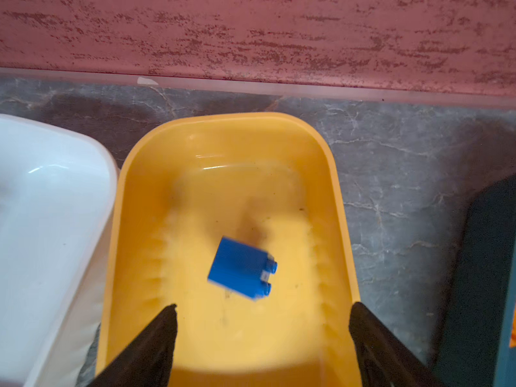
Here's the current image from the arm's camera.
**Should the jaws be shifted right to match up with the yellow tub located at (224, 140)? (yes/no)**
no

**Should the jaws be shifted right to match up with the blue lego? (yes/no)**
no

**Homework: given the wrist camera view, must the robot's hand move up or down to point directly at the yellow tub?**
up

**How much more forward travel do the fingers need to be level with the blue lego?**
around 6.8 cm

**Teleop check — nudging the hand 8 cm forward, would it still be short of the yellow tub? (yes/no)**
yes

